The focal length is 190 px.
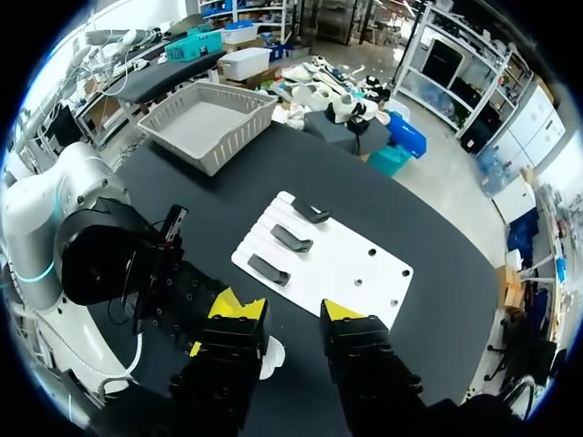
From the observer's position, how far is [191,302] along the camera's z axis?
0.115m

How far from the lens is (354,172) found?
398 millimetres

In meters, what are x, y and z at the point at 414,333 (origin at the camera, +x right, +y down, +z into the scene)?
(0.227, 0.200, 0.273)

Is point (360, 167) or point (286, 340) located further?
point (360, 167)

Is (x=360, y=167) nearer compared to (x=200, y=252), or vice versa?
(x=200, y=252)

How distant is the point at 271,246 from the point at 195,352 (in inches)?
8.66

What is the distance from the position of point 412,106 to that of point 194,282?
3.144 m

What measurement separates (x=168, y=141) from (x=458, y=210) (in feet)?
6.925

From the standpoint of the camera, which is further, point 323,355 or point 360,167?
point 360,167

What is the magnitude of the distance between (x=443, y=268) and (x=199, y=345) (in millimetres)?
451

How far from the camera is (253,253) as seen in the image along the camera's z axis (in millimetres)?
284

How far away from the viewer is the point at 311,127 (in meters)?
0.673

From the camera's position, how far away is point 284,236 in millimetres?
298

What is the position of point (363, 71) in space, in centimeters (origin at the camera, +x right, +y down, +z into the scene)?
(115.2, -265.4, 227.6)

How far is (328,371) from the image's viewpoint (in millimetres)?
249

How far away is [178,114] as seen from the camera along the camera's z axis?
45.4 cm

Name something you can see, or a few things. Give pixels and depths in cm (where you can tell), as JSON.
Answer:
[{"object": "case", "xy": [270, 357]}, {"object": "white board", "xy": [351, 273], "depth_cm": 30.6}]

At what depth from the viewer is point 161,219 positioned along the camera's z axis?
327mm
